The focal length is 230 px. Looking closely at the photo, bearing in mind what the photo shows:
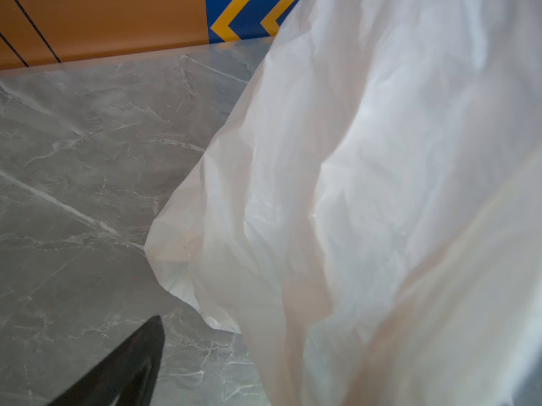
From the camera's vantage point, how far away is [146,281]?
0.723ft

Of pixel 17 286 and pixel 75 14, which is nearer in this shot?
pixel 17 286

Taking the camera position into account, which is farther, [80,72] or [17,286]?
[80,72]

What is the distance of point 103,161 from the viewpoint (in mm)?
253

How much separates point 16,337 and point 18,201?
4.54 inches

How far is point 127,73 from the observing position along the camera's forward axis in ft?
0.97

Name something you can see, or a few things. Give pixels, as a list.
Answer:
- bag (398, 211)

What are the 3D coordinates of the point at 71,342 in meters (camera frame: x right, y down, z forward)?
(-0.167, 0.110, 0.197)

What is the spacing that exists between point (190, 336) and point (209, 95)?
0.871 ft

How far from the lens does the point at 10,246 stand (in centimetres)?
21.4

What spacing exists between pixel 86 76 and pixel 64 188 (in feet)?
0.47

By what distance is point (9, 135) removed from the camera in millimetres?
247

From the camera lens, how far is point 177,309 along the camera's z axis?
217mm

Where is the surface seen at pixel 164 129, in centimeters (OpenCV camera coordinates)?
(-12.9, -8.3, 27.8)

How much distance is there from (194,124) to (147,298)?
19.0 cm

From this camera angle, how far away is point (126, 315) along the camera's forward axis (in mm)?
209

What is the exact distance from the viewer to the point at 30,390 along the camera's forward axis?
7.22 inches

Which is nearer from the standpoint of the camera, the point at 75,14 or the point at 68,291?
the point at 68,291
